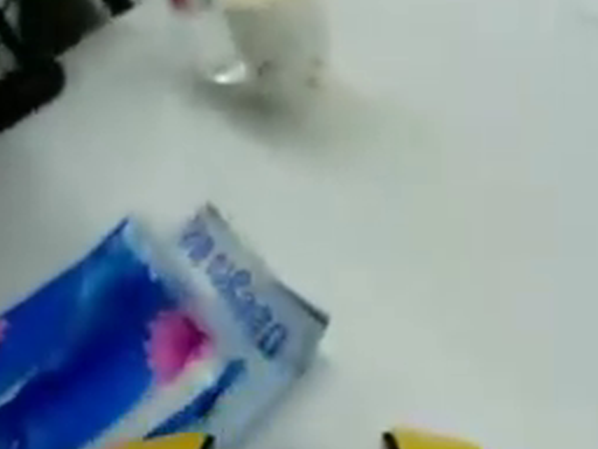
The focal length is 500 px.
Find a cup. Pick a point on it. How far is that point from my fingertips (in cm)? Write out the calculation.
Where the fingertips would meet: at (321, 417), depth ≈ 12.8 cm
Cup: at (267, 3), depth ≈ 24.8 cm
Forward = object depth - fingertip depth = 24.8 - 12.8 = 12.0 cm
Right of the fingertips ≈ -1.8 cm
Down from the fingertips ≈ -16.8 cm
Straight-line distance = √(forward² + right² + down²) = √(12.0² + (-1.8)² + (-16.8)²) = 20.7 cm
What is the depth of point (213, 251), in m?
0.215
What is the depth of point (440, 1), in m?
0.357
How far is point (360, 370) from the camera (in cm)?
18.5
